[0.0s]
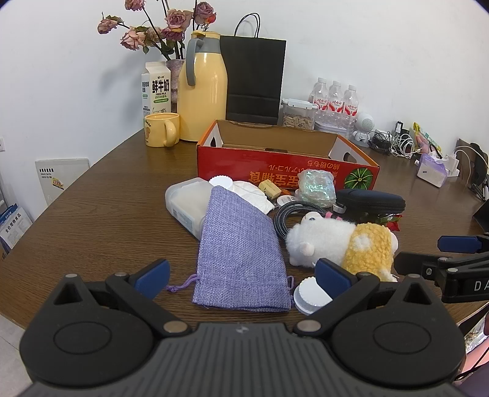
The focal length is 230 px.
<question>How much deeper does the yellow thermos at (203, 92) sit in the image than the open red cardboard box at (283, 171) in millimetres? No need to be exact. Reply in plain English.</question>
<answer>Depth-wise, the yellow thermos at (203, 92) exceeds the open red cardboard box at (283, 171) by 159 millimeters.</answer>
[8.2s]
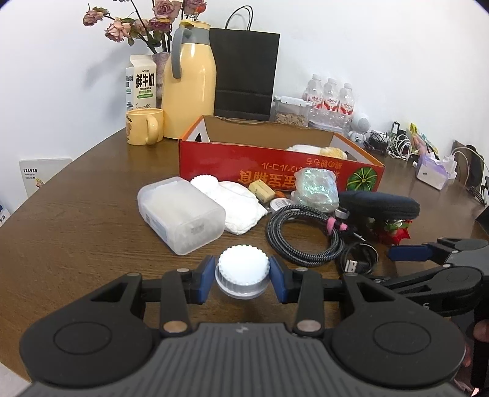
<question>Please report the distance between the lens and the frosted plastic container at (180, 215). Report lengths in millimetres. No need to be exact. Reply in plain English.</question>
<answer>The camera is separated from the frosted plastic container at (180, 215) by 209 millimeters.</answer>
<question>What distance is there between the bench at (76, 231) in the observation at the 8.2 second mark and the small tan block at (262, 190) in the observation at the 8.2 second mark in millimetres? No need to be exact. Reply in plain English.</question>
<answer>In the real scene, the bench at (76, 231) in the observation at the 8.2 second mark and the small tan block at (262, 190) in the observation at the 8.2 second mark are separated by 241 millimeters, point to point.</answer>
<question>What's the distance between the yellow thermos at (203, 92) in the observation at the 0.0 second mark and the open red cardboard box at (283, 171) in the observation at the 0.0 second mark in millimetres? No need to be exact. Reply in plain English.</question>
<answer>Straight-line distance, the yellow thermos at (203, 92) in the observation at the 0.0 second mark to the open red cardboard box at (283, 171) in the observation at the 0.0 second mark: 326 millimeters.</answer>
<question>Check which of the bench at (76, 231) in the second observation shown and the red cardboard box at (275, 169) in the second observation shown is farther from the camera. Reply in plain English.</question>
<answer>Of the bench at (76, 231) in the second observation shown and the red cardboard box at (275, 169) in the second observation shown, the one sitting further away is the red cardboard box.</answer>
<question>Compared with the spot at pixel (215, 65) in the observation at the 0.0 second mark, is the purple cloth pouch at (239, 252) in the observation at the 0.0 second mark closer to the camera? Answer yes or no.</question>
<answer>Yes</answer>
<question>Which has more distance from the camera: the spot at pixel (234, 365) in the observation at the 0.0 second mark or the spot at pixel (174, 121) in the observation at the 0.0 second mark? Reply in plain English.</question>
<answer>Of the spot at pixel (174, 121) in the observation at the 0.0 second mark and the spot at pixel (234, 365) in the observation at the 0.0 second mark, the one with the larger depth is the spot at pixel (174, 121) in the observation at the 0.0 second mark.</answer>
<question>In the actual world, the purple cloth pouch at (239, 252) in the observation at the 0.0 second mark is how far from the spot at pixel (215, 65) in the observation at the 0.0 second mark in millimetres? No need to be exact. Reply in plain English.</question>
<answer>Straight-line distance, the purple cloth pouch at (239, 252) in the observation at the 0.0 second mark to the spot at pixel (215, 65) in the observation at the 0.0 second mark: 503 millimeters.</answer>
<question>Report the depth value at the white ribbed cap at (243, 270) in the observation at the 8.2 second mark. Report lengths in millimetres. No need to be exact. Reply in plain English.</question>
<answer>Relative to the camera, the white ribbed cap at (243, 270) in the observation at the 8.2 second mark sits at a depth of 142 millimeters.</answer>
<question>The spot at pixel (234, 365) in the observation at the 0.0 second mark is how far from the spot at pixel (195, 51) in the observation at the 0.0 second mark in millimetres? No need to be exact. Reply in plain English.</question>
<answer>The distance of the spot at pixel (195, 51) in the observation at the 0.0 second mark from the spot at pixel (234, 365) in the observation at the 0.0 second mark is about 627 millimeters.</answer>
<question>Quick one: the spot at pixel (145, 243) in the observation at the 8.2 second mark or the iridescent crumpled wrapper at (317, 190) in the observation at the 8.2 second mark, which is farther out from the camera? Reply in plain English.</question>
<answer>In terms of distance to the camera, between the iridescent crumpled wrapper at (317, 190) in the observation at the 8.2 second mark and the spot at pixel (145, 243) in the observation at the 8.2 second mark the larger belongs to the iridescent crumpled wrapper at (317, 190) in the observation at the 8.2 second mark.</answer>
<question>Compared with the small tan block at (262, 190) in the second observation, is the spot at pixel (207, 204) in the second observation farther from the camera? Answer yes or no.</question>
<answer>No</answer>
